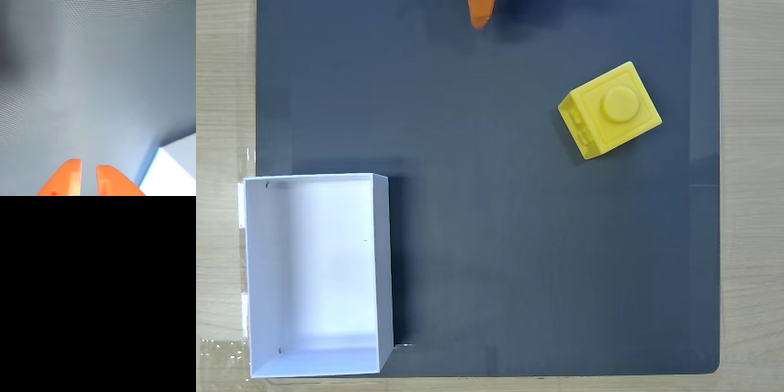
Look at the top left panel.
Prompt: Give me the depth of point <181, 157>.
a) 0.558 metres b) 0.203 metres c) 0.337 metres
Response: c) 0.337 metres

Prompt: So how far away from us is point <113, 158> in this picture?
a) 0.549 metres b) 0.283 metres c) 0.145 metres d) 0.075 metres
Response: b) 0.283 metres

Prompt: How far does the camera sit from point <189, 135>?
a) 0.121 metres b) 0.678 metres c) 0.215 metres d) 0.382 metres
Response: d) 0.382 metres

